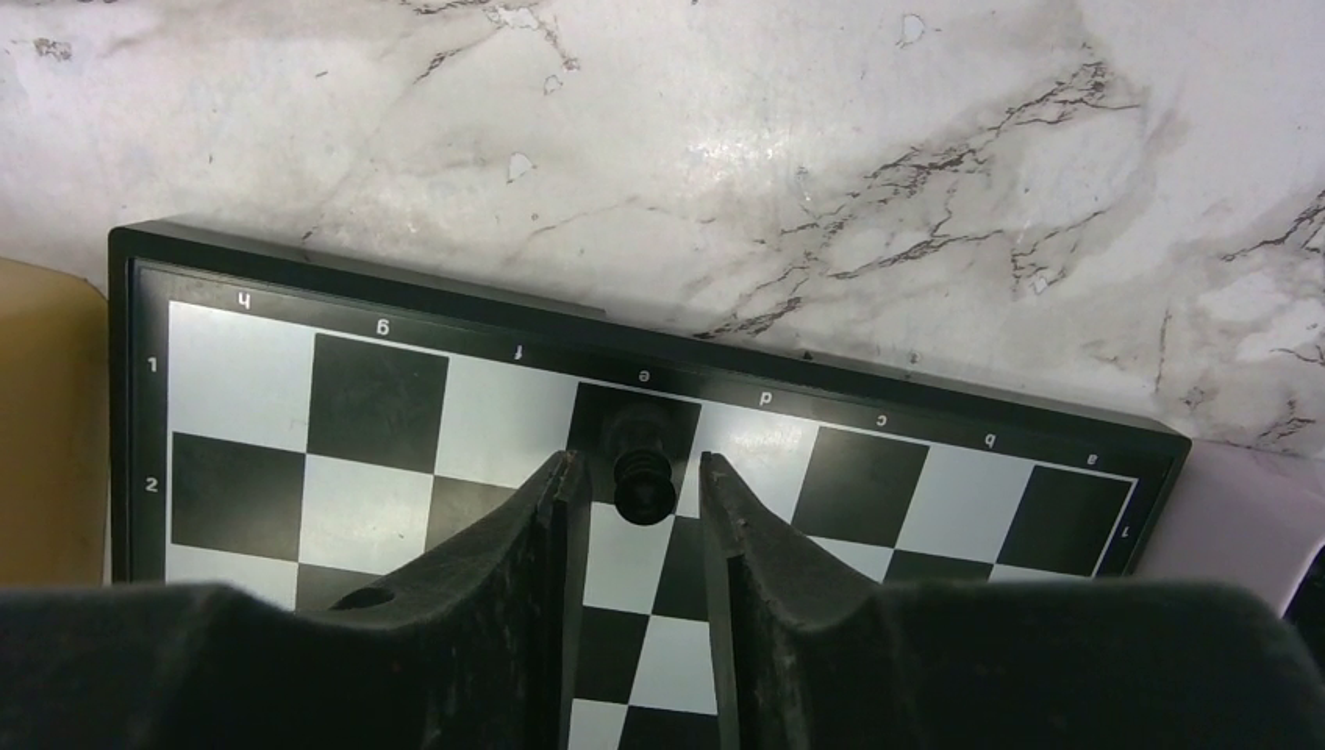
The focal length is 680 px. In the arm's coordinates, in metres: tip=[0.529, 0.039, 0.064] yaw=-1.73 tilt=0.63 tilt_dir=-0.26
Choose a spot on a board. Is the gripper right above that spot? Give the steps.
Board: pixel (338, 417)
Spot straight below the gripper: (642, 464)
Gap right in the image ≈ -0.074 m
Gap up in the image ≈ 0.006 m
Image right, in the arm's axes = (cos(yaw), sin(yaw)) = (cos(-1.73), sin(-1.73)) = (-0.159, -0.987)
Image up, in the arm's axes = (-sin(yaw), cos(yaw)) = (0.987, -0.159)
Move = gap right · image right + gap up · image up = -0.074 · (-0.159, -0.987) + 0.006 · (0.987, -0.159) = (0.018, 0.072) m
New position = tip + move = (0.529, 0.039) + (0.018, 0.072) = (0.547, 0.111) m
Distance to move = √(0.018² + 0.072²) = 0.074 m
Lined up (within 0.02 m)? 0.074 ≥ 0.02, so no
